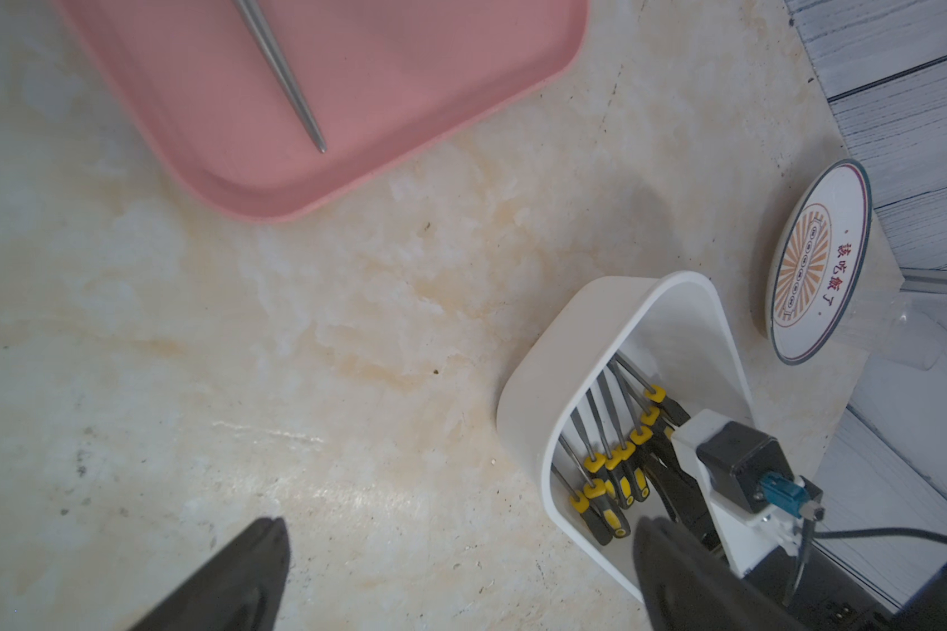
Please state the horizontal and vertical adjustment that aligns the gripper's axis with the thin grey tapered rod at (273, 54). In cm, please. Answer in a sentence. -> It's 6.8 cm left and 10.6 cm up.
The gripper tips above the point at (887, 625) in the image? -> Yes.
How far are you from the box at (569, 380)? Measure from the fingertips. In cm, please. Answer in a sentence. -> I'd put it at 11.6 cm.
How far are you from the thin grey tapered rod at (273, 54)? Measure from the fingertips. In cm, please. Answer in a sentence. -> I'd put it at 16.9 cm.
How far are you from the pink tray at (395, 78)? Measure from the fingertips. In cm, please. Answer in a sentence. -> I'd put it at 17.3 cm.
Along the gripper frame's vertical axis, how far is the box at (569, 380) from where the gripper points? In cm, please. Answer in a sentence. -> It's 2.8 cm down in the gripper's frame.
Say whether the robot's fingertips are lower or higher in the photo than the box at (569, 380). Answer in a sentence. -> The robot's fingertips are lower in the photo.
